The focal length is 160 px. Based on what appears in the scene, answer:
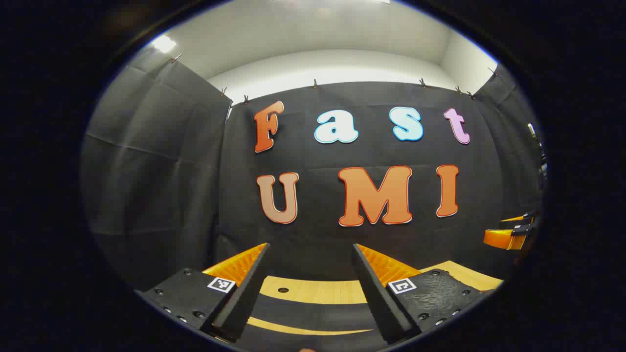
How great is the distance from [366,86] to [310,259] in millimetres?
1028

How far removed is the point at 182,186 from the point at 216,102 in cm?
62.7

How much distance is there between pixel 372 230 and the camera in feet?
1.947

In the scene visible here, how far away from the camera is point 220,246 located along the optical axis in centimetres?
70.0

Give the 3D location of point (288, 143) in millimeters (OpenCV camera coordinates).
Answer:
(-112, -194, 729)

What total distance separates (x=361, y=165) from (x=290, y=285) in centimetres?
69.0

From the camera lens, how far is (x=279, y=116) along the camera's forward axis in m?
0.762

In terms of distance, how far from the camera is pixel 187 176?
0.582 meters

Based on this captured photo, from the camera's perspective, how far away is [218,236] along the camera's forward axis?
2.340 ft

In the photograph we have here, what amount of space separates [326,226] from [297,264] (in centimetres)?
27.2

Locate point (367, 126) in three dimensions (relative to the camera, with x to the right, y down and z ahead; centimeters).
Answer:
(25.0, -27.4, 64.2)

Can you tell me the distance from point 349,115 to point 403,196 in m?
0.481

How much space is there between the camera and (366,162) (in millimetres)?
624

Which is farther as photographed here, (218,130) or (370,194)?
(218,130)

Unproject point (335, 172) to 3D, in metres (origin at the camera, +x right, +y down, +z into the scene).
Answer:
(0.097, -0.032, 0.651)

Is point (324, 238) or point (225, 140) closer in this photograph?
point (324, 238)

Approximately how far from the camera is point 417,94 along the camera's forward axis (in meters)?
0.585

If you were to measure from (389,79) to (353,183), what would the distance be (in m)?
0.750

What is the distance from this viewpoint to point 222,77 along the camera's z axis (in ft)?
3.504

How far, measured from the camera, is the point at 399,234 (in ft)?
1.863

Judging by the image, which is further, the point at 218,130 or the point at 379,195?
the point at 218,130
